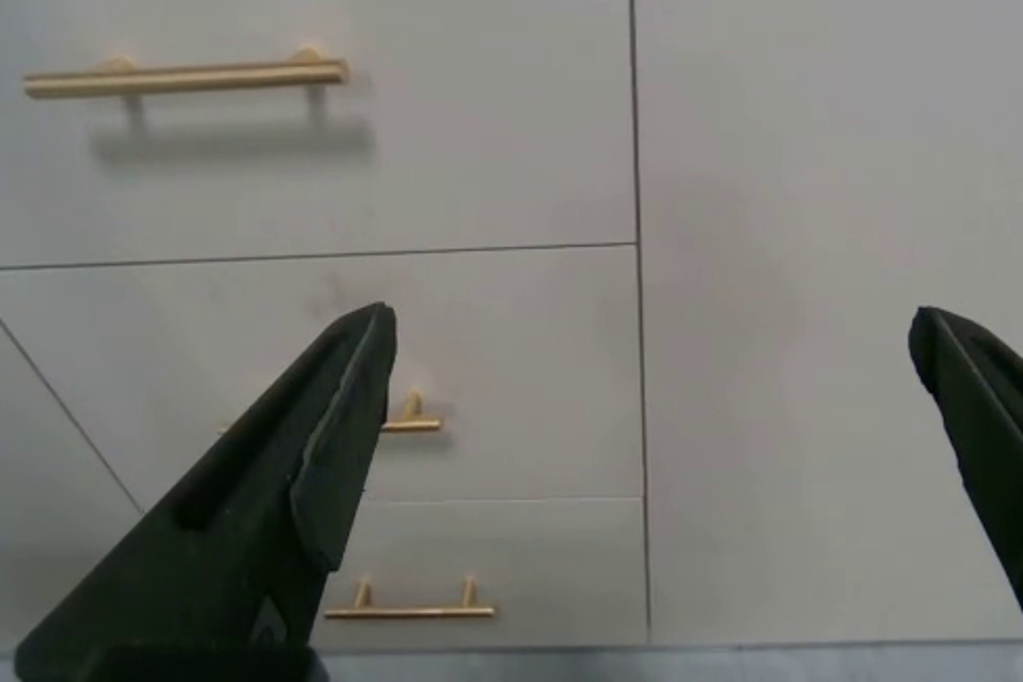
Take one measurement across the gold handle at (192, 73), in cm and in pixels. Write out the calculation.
Real size ≈ 14.1 cm
Opposite edges: (23, 83), (347, 65)
Size in the image = √((347 − 23)² + (83 − 65)²) = 324 px
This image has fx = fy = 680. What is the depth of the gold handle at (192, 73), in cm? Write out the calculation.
Depth = focal length × real size / size in the image = 680 × 14.1 / 324 = 29.6 cm
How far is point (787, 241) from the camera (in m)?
0.369
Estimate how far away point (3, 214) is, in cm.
36.6
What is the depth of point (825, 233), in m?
0.366
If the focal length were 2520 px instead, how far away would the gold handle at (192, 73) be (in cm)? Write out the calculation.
Depth = focal length × real size / size in the image = 2520 × 14.1 / 324 = 109.7 cm
